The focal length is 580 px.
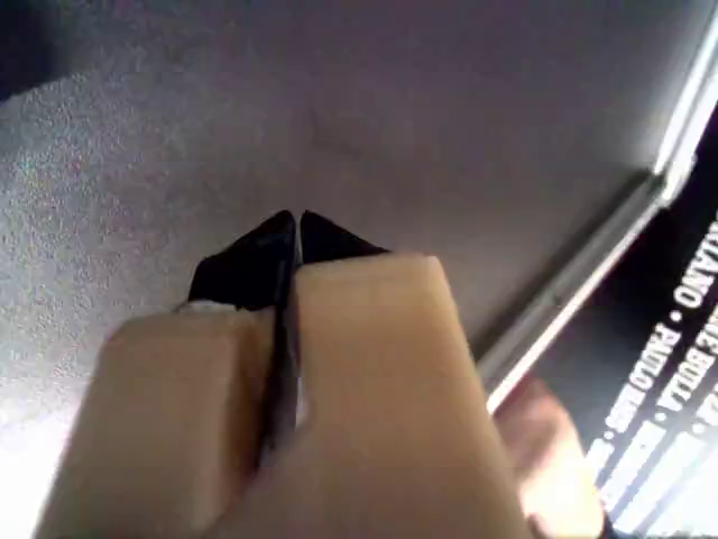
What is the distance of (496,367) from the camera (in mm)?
384

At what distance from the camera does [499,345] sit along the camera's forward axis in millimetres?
388
